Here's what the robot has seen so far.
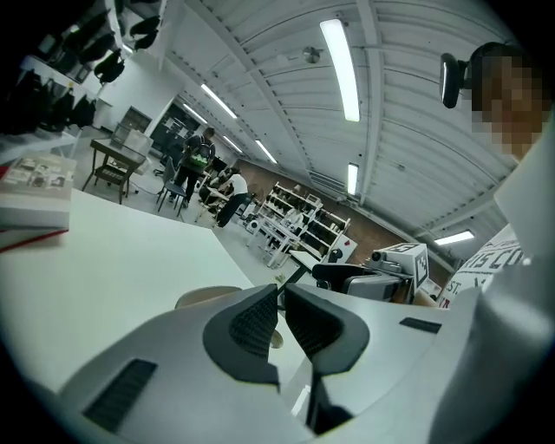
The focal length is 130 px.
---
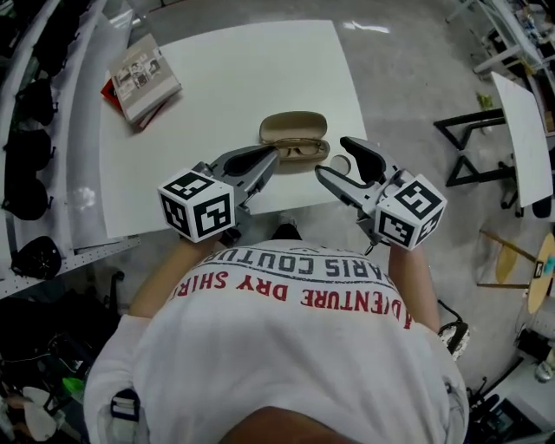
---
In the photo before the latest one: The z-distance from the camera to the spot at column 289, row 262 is 3.42 m.
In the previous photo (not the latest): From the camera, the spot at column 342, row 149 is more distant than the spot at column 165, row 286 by 2.27 m.
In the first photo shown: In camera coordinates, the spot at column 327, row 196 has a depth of 4.28 m.
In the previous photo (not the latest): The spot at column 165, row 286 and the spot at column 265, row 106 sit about 3.61 m from each other.
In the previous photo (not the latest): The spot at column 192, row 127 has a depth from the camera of 4.05 m.
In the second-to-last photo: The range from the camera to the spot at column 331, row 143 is 2.53 m.
